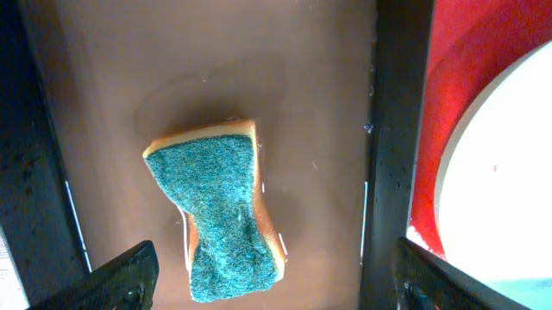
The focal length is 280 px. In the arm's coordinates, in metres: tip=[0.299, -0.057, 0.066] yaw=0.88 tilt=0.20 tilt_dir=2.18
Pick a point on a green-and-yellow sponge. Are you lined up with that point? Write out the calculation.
Green-and-yellow sponge: pixel (219, 207)
Spot straight below the gripper: (268, 181)
Offset right in the image ≈ -0.025 m
Offset up in the image ≈ -0.003 m
Image right, in the arm's axes = (cos(yaw), sin(yaw)) = (cos(0.88), sin(0.88)) = (0.637, 0.771)
Image up, in the arm's axes = (-sin(yaw), cos(yaw)) = (-0.771, 0.637)
Move = offset right × image right + offset up × image up = -0.025 × (0.637, 0.771) + (-0.003) × (-0.771, 0.637) = (-0.014, -0.021) m
Target = tip + move = (0.299, -0.057) + (-0.014, -0.021) = (0.285, -0.078) m
Length of the move = √((-0.014)² + (-0.021)²) = 0.025 m
Lined up (within 0.02 m)? 0.025 ≥ 0.02, so no
